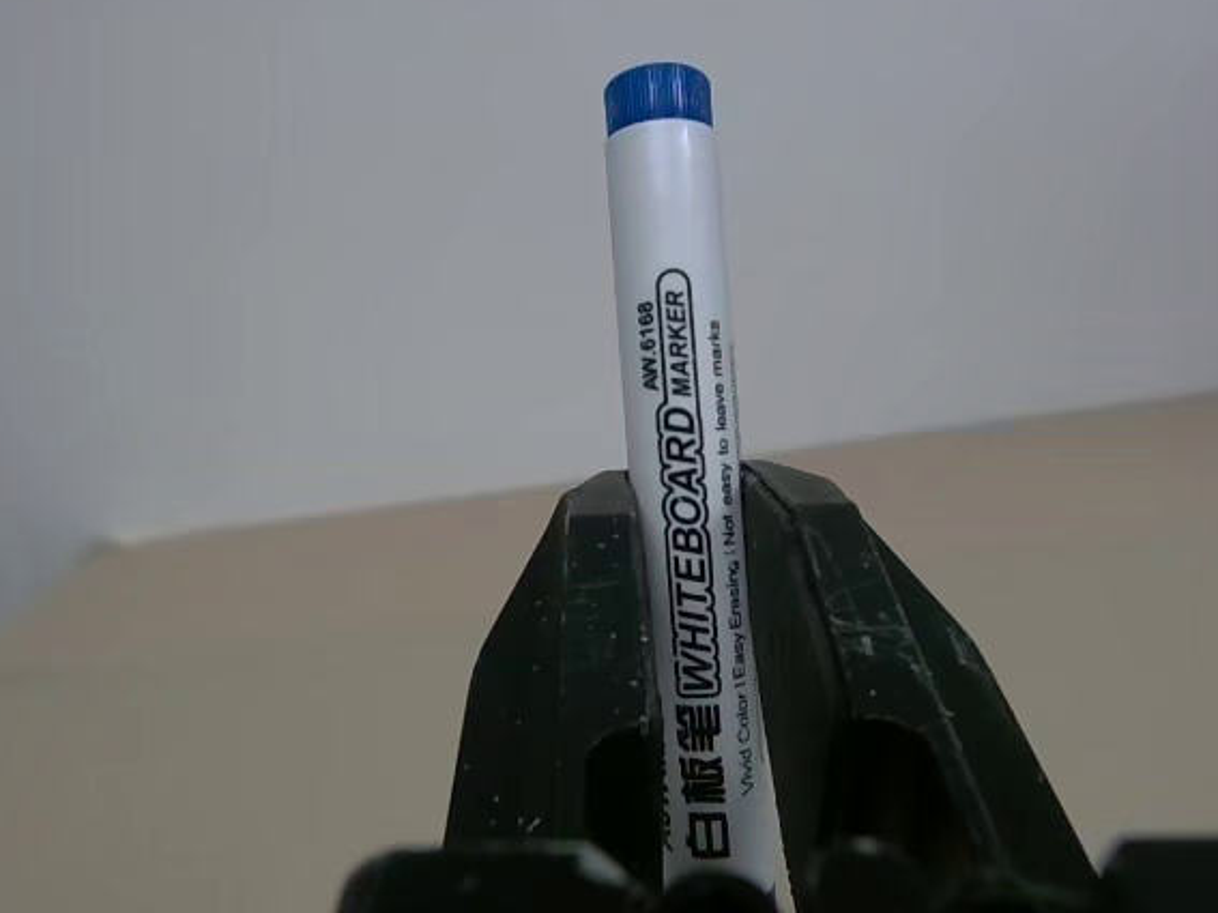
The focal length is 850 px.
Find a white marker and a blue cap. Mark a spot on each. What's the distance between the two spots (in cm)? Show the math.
White marker: at (660, 149), depth: about 9.6 cm
Blue cap: at (651, 91), depth: about 9.6 cm
Gap in the image plane: about 0.7 cm
Depth gap = 9.6 - 9.6 = 0.0 cm
Distance = sqrt(gap in the image plane^2 + depth gap^2) = sqrt(0.7^2 + 0.0^2) = 0.7 cm
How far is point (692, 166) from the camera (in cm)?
9.6
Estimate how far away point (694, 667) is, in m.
0.091
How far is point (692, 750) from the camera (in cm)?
9.1
